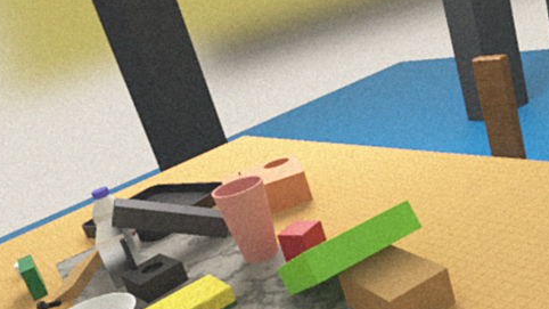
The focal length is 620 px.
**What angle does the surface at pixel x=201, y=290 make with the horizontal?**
0°

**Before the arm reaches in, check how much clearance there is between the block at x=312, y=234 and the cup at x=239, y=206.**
1.4 inches

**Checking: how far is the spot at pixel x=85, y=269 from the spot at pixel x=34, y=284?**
3.3 inches

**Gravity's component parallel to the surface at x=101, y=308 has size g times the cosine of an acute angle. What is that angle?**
58°

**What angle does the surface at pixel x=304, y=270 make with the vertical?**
0°

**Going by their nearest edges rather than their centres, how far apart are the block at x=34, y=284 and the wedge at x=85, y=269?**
0.5 inches

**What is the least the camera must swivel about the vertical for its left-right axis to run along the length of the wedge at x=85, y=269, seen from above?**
88°

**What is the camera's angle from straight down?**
76°

